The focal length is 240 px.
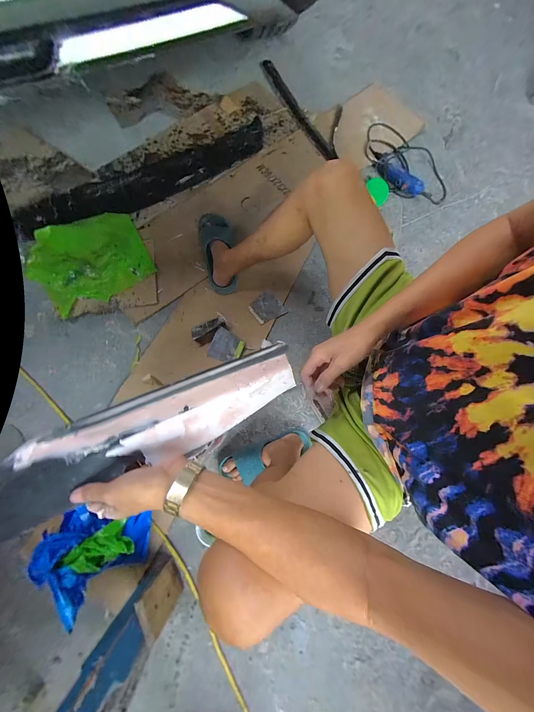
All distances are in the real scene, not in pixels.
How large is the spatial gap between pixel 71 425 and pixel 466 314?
445 mm

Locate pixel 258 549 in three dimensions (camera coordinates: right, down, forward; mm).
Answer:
(-9, 195, 246)

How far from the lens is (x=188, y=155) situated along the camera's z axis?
966 mm

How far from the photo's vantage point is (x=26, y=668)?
600 mm

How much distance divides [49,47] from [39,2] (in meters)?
0.08

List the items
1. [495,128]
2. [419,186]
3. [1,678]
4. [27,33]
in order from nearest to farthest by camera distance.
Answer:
[27,33]
[1,678]
[419,186]
[495,128]

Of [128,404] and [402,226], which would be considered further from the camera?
[402,226]

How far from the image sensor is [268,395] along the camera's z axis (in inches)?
13.64

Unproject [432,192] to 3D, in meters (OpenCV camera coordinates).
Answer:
(0.615, -0.609, 0.911)

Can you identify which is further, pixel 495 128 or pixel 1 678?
pixel 495 128

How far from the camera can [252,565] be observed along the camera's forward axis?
25.7 centimetres

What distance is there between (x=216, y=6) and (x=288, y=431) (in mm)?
965

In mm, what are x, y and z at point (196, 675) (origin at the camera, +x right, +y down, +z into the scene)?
(-175, 793, 608)

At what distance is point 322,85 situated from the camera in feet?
3.91

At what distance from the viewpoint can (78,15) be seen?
0.43m

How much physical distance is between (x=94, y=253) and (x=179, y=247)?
0.29 m

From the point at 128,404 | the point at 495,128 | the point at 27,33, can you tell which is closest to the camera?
the point at 128,404

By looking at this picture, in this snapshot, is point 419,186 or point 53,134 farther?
point 53,134

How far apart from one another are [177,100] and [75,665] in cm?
185.6

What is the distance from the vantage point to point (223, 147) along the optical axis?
38.48 inches

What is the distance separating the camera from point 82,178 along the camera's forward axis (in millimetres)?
938

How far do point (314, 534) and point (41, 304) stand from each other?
3.400ft

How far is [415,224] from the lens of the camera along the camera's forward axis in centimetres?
89.8
